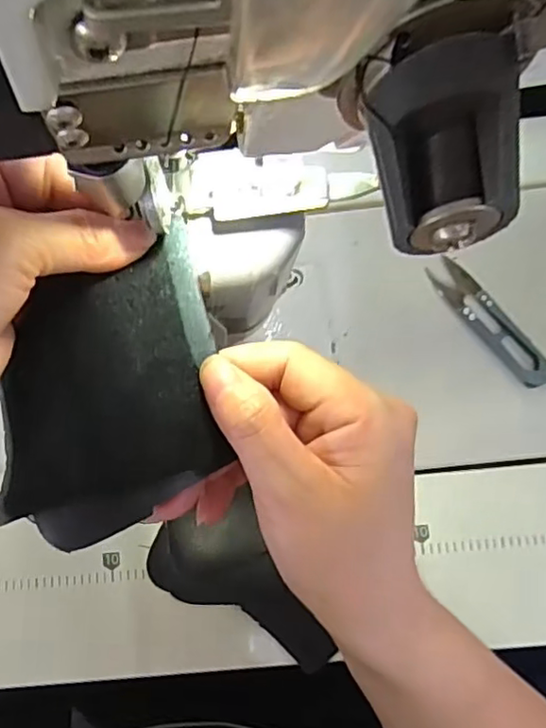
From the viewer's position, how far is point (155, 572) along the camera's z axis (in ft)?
1.20

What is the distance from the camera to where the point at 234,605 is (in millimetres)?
364

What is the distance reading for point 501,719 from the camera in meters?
0.26

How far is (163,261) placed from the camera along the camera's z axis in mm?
235

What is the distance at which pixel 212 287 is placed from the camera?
245mm

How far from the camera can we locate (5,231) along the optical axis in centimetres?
18.9

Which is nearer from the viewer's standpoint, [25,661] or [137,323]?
[137,323]

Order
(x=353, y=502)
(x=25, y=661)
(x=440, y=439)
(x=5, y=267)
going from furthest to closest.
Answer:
1. (x=440, y=439)
2. (x=25, y=661)
3. (x=353, y=502)
4. (x=5, y=267)

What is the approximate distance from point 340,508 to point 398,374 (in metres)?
0.23

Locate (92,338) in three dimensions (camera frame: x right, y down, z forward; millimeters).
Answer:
(-67, -9, 221)

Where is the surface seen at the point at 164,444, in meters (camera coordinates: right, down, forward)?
(-0.041, 0.031, 0.225)

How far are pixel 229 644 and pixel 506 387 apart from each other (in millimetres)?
243

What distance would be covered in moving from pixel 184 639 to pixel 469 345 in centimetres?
26.4

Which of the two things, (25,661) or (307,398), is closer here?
(307,398)

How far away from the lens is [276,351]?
0.23 meters

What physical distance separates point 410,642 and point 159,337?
0.488 ft

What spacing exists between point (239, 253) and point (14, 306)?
0.291 ft

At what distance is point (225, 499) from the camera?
249 millimetres

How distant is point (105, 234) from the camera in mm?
217

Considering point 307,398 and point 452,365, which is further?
point 452,365

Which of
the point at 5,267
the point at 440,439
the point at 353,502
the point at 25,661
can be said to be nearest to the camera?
the point at 5,267

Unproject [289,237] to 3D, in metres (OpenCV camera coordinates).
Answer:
(0.003, -0.044, 0.251)

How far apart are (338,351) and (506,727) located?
24.0cm
